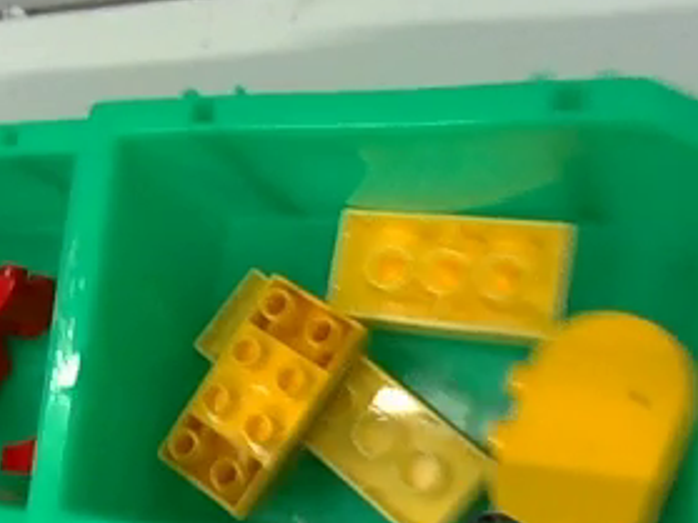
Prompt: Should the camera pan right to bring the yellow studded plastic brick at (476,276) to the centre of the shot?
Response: yes

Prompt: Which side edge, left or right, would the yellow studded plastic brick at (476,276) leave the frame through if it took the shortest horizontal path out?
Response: right

